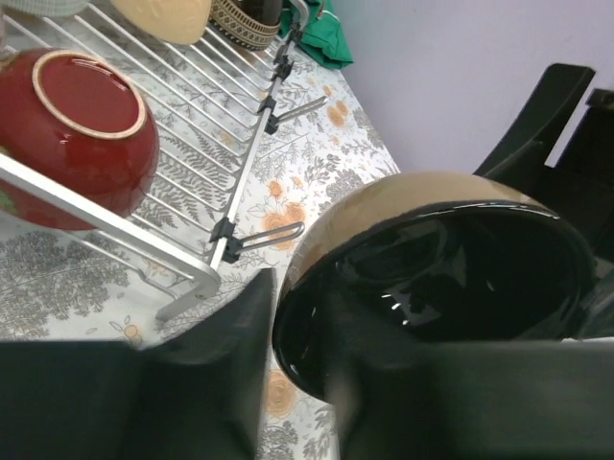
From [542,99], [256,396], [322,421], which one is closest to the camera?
[256,396]

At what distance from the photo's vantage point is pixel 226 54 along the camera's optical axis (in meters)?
0.488

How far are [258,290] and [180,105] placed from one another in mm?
345

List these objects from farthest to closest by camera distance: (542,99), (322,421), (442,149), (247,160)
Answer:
(442,149) > (322,421) > (247,160) > (542,99)

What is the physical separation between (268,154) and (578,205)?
1.118 feet

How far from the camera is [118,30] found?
0.383 m

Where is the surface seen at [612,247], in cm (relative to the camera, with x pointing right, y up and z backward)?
(16.5, -0.7, -19.6)

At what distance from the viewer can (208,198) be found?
14.98 inches

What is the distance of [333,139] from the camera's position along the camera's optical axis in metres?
0.588

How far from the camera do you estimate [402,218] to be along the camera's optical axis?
10.1 centimetres

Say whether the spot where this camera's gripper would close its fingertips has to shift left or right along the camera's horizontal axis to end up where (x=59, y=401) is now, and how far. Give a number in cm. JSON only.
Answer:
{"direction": "left", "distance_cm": 1.9}

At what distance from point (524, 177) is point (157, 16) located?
0.327m

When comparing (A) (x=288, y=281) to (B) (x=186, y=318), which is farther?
(B) (x=186, y=318)

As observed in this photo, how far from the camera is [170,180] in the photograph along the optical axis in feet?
1.154

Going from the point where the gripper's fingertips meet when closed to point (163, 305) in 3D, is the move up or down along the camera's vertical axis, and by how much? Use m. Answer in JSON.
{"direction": "down", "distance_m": 0.041}

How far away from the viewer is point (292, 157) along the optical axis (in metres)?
0.499

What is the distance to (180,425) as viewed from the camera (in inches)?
1.95

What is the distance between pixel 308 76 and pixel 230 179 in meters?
0.296

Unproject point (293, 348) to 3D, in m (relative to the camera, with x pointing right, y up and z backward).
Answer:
(-0.002, -0.041, -0.135)

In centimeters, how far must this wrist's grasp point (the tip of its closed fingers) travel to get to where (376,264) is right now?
3.3

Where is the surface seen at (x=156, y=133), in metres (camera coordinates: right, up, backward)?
(-0.094, 0.066, -0.248)

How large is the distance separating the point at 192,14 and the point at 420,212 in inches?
13.46

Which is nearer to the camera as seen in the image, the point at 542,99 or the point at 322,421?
the point at 542,99

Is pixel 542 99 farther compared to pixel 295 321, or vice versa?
pixel 542 99

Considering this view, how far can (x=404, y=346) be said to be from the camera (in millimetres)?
74

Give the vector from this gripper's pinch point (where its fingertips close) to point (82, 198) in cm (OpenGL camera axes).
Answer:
(-11.5, 3.7, -5.0)
